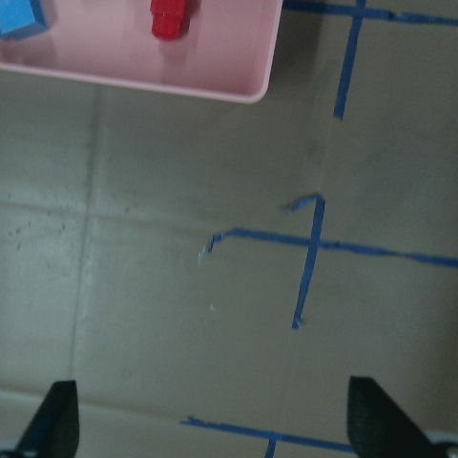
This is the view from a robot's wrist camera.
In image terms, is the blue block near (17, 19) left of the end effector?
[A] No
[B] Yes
B
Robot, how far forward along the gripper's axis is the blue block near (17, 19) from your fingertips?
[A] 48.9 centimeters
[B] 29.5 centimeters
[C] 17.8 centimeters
B
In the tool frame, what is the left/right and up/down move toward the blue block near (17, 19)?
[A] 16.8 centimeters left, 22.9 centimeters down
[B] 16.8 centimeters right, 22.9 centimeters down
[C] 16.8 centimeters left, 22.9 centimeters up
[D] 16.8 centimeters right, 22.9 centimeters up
C
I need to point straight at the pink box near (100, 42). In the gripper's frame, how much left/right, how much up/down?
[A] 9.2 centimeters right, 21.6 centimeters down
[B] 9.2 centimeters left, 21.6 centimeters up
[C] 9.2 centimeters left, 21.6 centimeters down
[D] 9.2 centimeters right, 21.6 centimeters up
B
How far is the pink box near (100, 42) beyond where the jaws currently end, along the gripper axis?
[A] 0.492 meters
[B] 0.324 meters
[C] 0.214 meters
B
